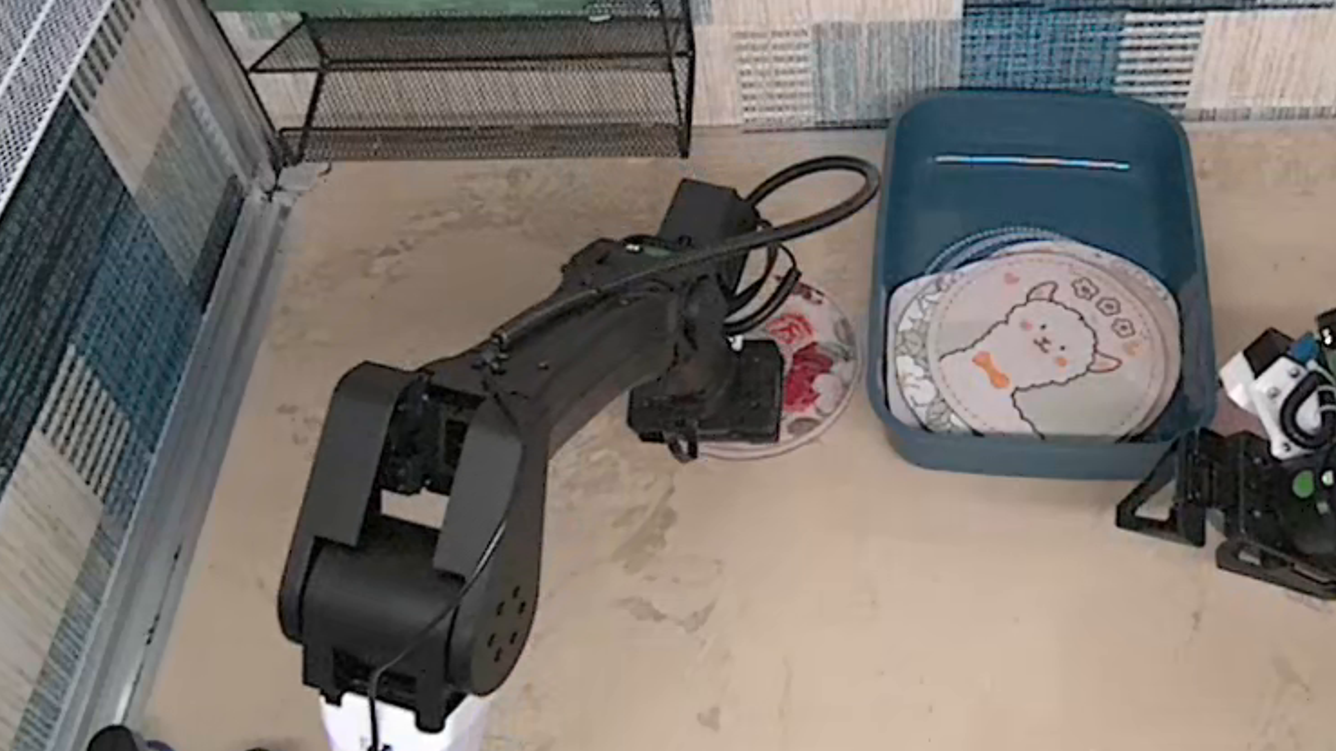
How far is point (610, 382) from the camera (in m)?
0.698
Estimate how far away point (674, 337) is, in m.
0.767
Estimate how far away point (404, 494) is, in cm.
61.2
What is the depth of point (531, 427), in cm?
57.3
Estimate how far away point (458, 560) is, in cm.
56.5
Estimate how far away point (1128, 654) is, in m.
0.922
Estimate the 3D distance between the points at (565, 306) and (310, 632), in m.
0.192
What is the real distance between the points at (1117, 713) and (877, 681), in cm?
16.0
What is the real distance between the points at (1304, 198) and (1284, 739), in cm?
48.5
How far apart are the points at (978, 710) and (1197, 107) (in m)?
0.613
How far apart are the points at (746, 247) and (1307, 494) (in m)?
0.377
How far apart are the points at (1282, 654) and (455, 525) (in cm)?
59.5
